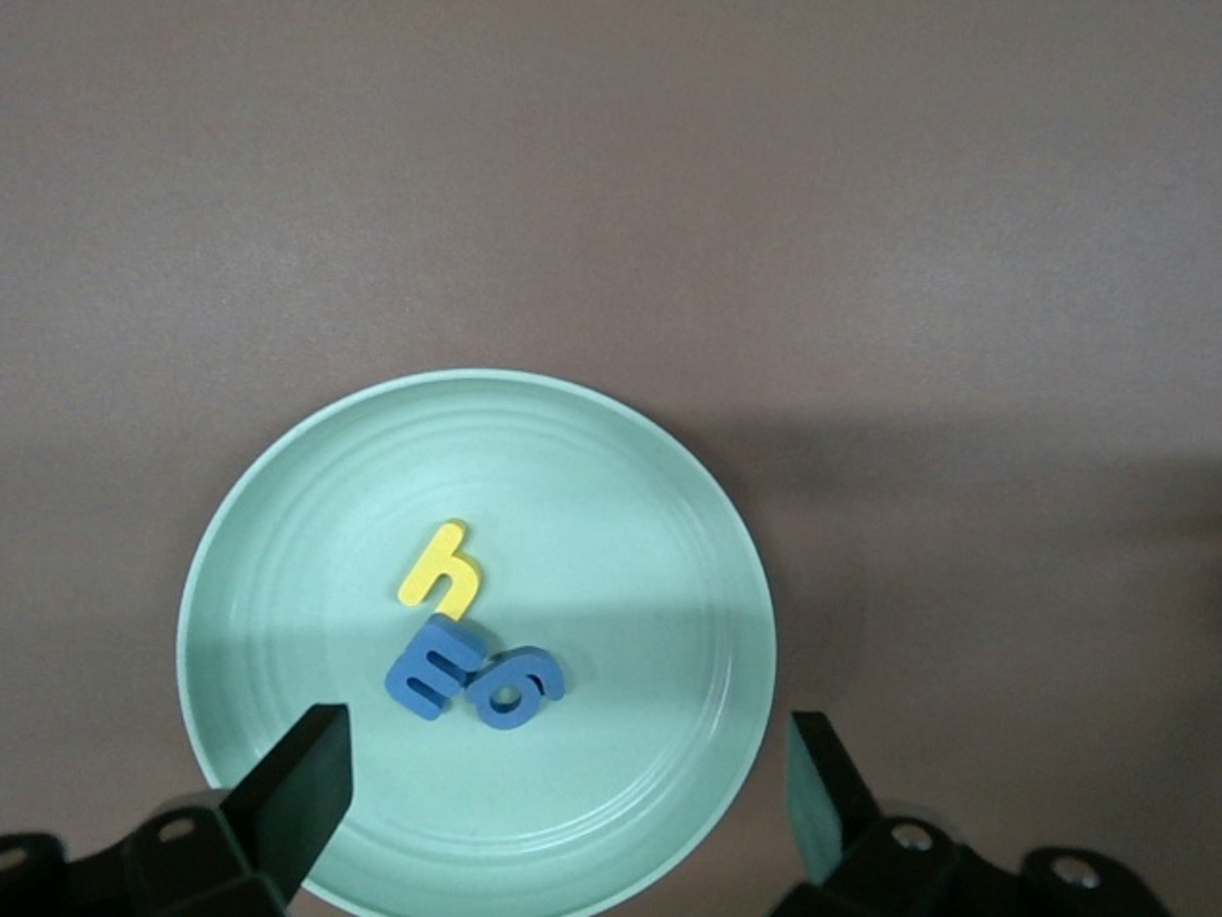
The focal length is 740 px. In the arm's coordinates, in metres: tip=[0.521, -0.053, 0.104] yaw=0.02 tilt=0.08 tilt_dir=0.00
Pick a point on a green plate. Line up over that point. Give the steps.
Green plate: at (617, 554)
Spot straight below the gripper: (566, 611)
Gap right in the picture ≈ 0.019 m
Gap up in the picture ≈ 0.021 m
Picture right, in the arm's axes = (cos(yaw), sin(yaw)) = (cos(0.02), sin(0.02)) = (1.000, 0.020)
Picture up, in the arm's axes = (-sin(yaw), cos(yaw)) = (-0.020, 1.000)
Move = gap right × picture right + gap up × picture up = 0.019 × (1.000, 0.020) + 0.021 × (-0.020, 1.000) = (0.019, 0.021) m
New position = tip + move = (0.521, -0.053) + (0.019, 0.021) = (0.540, -0.032) m
Distance to move = √(0.019² + 0.021²) = 0.028 m
Lined up already (within 0.02 m)? 0.028 ≥ 0.02, so no
